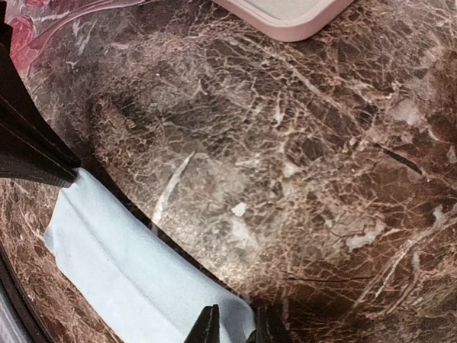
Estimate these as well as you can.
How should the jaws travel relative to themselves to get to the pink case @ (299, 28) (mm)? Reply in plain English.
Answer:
The fingertips will meet the pink case @ (299, 28) after a gripper-frame move of 23 millimetres right, 103 millimetres up and 39 millimetres forward.
